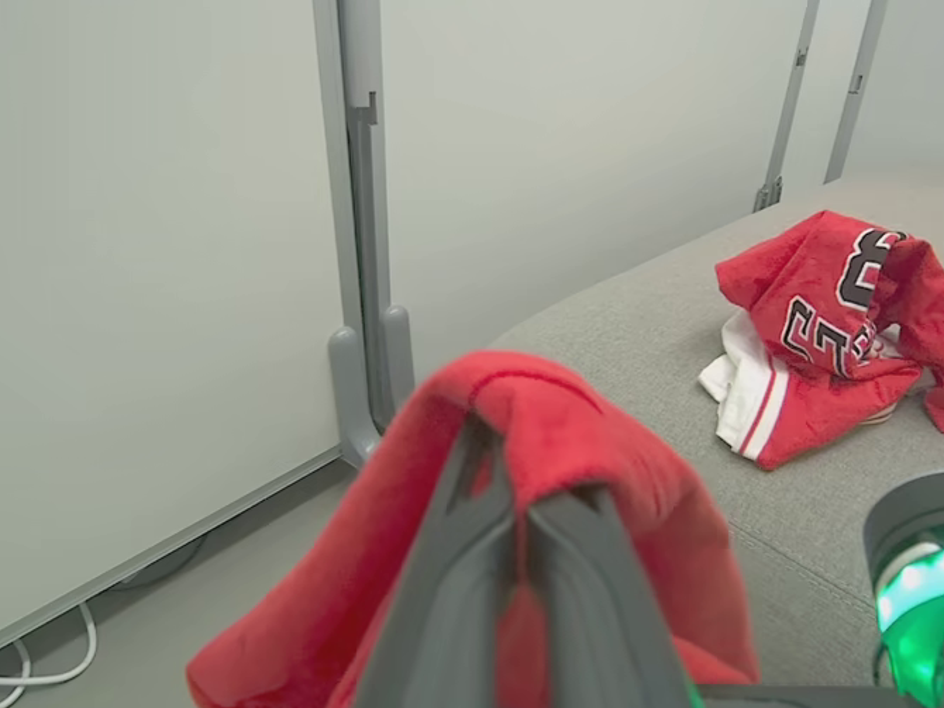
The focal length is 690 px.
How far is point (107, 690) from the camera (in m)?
0.670
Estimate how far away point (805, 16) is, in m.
1.413
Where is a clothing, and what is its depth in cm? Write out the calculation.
Pixel: (853, 321)
Edges: (814, 214), (850, 429)
Size in pixels = √((850 − 814)² + (429 − 214)²) = 218 px
True size ≈ 15.5 cm
Distance = focal length × true size ÷ size in pixels = 690 × 15.5 ÷ 218 = 49.1 cm
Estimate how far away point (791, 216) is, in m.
0.916
